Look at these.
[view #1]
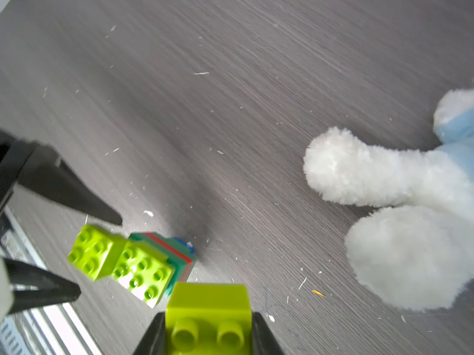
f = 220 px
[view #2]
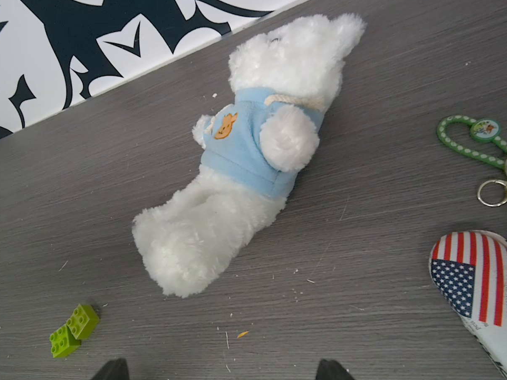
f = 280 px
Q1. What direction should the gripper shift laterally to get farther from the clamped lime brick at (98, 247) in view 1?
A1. Right.

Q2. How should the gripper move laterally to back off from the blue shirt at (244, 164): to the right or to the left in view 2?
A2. Left.

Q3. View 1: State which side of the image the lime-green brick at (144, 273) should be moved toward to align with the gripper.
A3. Right.

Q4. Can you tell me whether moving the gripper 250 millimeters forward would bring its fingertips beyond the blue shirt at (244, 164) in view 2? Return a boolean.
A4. True

